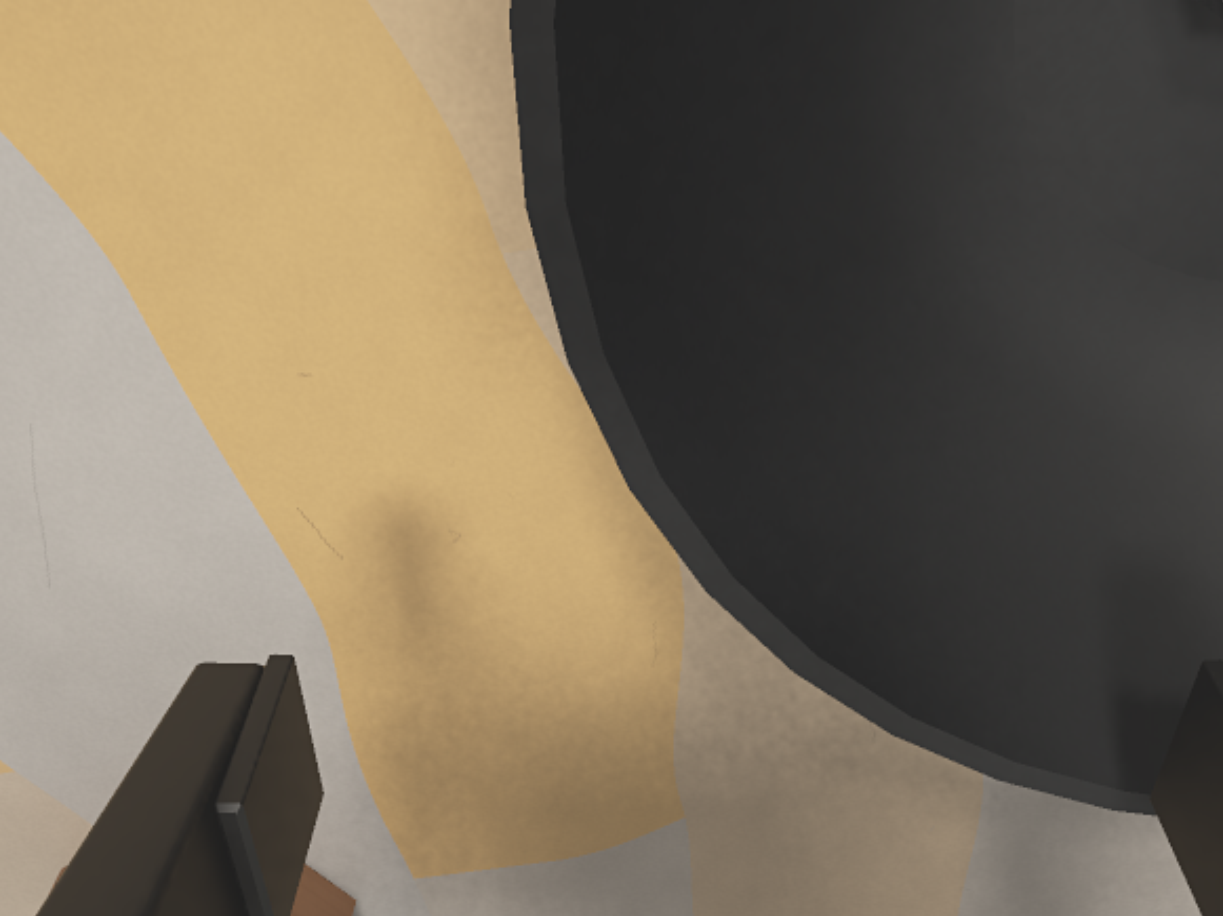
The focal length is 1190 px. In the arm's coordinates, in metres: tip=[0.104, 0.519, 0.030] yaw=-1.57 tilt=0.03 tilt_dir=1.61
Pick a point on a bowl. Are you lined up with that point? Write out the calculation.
Bowl: pixel (1064, 354)
Where the gripper would land: (725, 431)
Gap right in the image ≈ 0.036 m
Gap up in the image ≈ 0.015 m
Image right, in the arm's axes = (cos(yaw), sin(yaw)) = (cos(-1.57), sin(-1.57)) = (0.001, -1.000)
Image up, in the arm's axes = (-sin(yaw), cos(yaw)) = (1.000, 0.001)
Move = gap right × image right + gap up × image up = 0.036 × (0.001, -1.000) + 0.015 × (1.000, 0.001) = (0.015, -0.036) m
Target = tip + move = (0.104, 0.519) + (0.015, -0.036) = (0.119, 0.483) m
Length of the move = √(0.015² + (-0.036)²) = 0.039 m
Lined up (within 0.02 m)? 0.039 ≥ 0.02, so no
